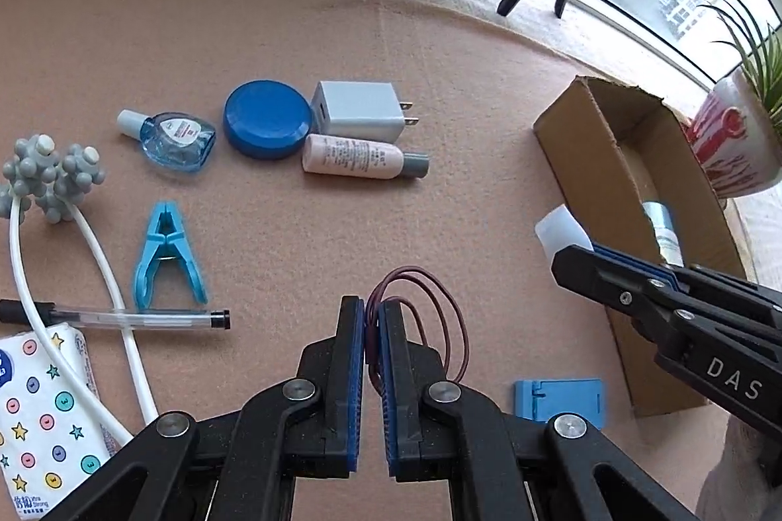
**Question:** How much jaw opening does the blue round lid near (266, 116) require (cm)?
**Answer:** Best guess: 4.8cm.

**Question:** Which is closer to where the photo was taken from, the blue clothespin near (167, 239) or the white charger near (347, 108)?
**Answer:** The blue clothespin is closest.

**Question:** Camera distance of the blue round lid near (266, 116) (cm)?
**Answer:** Somewhere near 21.2cm.

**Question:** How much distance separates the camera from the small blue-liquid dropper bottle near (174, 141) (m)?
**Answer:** 0.181m.

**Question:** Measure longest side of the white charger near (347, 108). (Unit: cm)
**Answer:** Looks like 5.4cm.

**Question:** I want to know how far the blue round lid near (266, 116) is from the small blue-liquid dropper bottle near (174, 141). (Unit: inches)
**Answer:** About 2.1in, straight-line.

